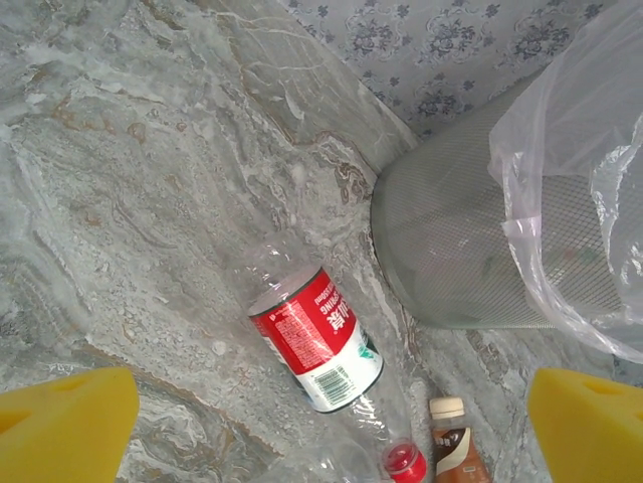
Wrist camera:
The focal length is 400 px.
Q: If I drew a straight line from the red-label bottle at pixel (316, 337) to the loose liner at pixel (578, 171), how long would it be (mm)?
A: roughly 196 millimetres
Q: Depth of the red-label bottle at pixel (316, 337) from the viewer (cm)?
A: I'd say 27.2 centimetres.
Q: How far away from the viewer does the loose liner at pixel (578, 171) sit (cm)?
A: Roughly 23.7 centimetres.
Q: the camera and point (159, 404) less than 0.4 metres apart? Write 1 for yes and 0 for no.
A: 1
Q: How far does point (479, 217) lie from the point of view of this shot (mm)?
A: Around 306 millimetres.
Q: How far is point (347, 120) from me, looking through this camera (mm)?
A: That's 431 millimetres.
